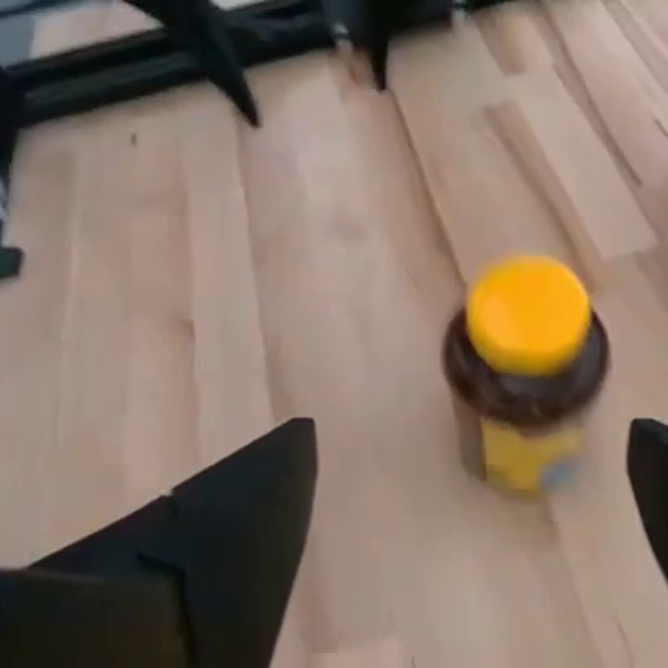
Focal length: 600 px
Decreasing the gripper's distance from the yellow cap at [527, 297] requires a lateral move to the right.
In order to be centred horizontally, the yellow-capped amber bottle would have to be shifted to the left.
